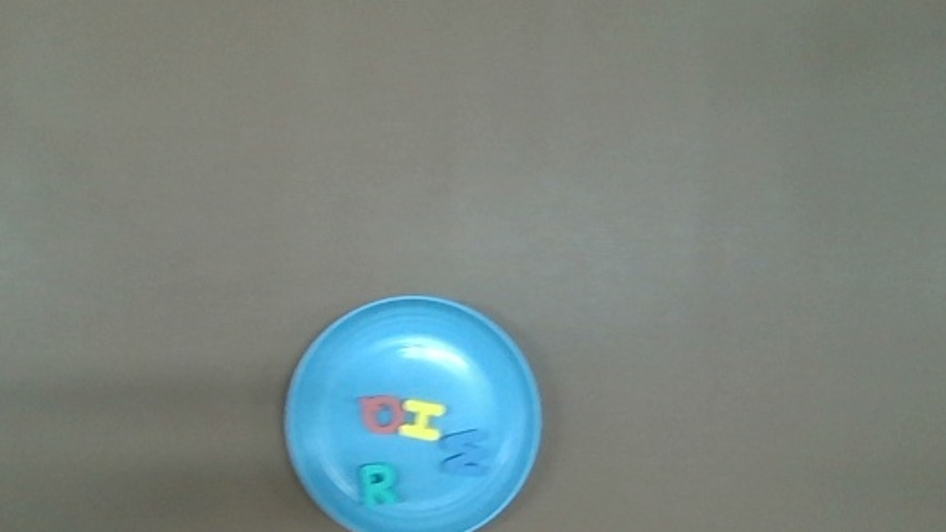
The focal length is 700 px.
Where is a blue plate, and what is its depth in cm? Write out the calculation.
Position in the image: (414, 404)
Endpoints: (286, 420), (540, 420)
Span in pixels = 540 − 286 = 254 px
Physical span ≈ 20.0 cm
Depth = focal length × physical span ÷ span in pixels = 700 × 20.0 ÷ 254 = 55.1 cm
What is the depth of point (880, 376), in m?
0.57
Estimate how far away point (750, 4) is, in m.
0.56
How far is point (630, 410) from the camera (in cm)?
57.3
